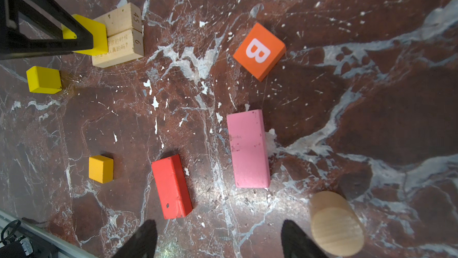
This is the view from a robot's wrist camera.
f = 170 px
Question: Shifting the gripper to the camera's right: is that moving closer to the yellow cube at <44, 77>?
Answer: no

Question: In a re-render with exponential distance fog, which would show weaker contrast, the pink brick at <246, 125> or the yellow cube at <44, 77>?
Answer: the yellow cube

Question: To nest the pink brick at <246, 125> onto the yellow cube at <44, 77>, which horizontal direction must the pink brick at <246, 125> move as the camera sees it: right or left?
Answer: left

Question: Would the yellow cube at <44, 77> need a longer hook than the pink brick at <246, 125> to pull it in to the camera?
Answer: yes

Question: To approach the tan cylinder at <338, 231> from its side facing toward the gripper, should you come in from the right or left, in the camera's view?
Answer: left

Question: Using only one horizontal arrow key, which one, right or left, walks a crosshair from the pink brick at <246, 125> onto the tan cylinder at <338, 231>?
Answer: right

